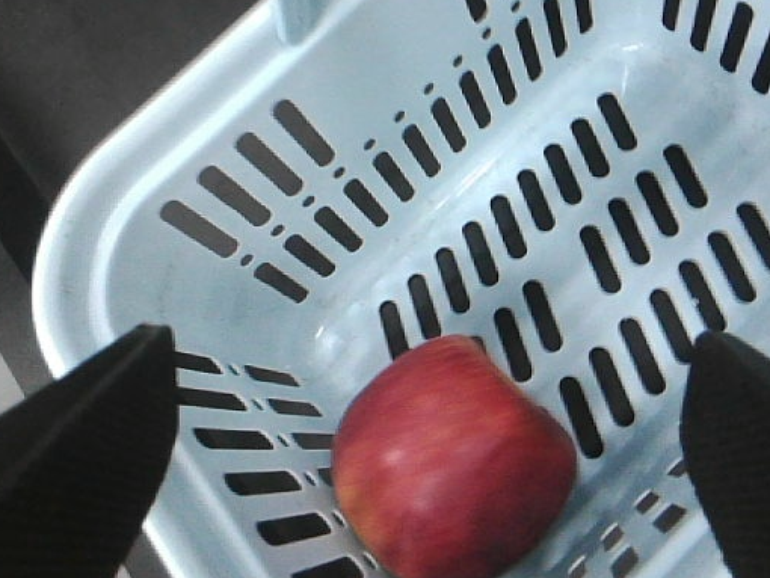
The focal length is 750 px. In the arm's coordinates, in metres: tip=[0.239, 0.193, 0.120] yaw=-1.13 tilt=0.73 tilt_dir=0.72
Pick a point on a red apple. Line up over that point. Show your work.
Red apple: pixel (456, 470)
Spot straight below the gripper: (528, 417)
Gap right in the picture: about -0.022 m
Gap up in the picture: about -0.016 m
Picture right, in the arm's axes = (cos(yaw), sin(yaw)) = (cos(-1.13), sin(-1.13)) = (0.427, -0.904)
Picture up, in the arm's axes = (-sin(yaw), cos(yaw)) = (0.904, 0.427)
Move = gap right * picture right + gap up * picture up = -0.022 * (0.427, -0.904) + (-0.016) * (0.904, 0.427) = (-0.024, 0.013) m
New position = tip + move = (0.239, 0.193) + (-0.024, 0.013) = (0.215, 0.206) m
Distance to move = sqrt((-0.024)^2 + 0.013^2) = 0.027 m
Lined up already (within 0.02 m)? 0.027 >= 0.02, so no
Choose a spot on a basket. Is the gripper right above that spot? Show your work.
Basket: pixel (597, 126)
Spot straight below the gripper: (528, 417)
Gap right in the picture: about 0.028 m
Gap up in the picture: about 0.137 m
Picture right, in the arm's axes = (cos(yaw), sin(yaw)) = (cos(-1.13), sin(-1.13)) = (0.427, -0.904)
Picture up, in the arm's axes = (-sin(yaw), cos(yaw)) = (0.904, 0.427)
Move = gap right * picture right + gap up * picture up = 0.028 * (0.427, -0.904) + 0.137 * (0.904, 0.427) = (0.136, 0.033) m
New position = tip + move = (0.239, 0.193) + (0.136, 0.033) = (0.375, 0.226) m
Distance to move = sqrt(0.136^2 + 0.033^2) = 0.140 m
Lined up (within 0.02 m)? 0.140 >= 0.02, so no
